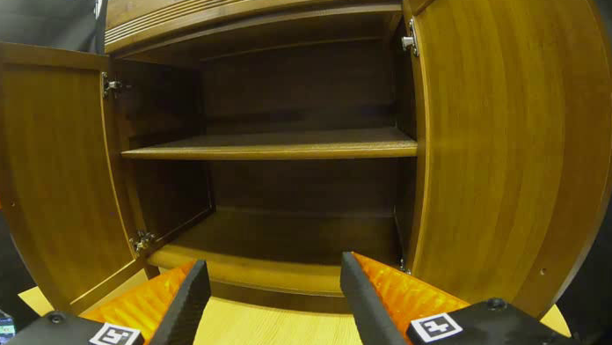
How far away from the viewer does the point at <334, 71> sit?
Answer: The point at <334, 71> sits about 69.8 cm away.
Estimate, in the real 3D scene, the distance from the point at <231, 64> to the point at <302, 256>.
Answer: approx 61.9 cm
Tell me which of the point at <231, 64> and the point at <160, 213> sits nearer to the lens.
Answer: The point at <160, 213>, I think.
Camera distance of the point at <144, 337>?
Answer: About 6.9 cm from the camera.
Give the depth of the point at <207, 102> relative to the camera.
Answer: That's 78.2 cm.
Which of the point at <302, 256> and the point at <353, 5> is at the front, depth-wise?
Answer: I'd say the point at <353, 5>.
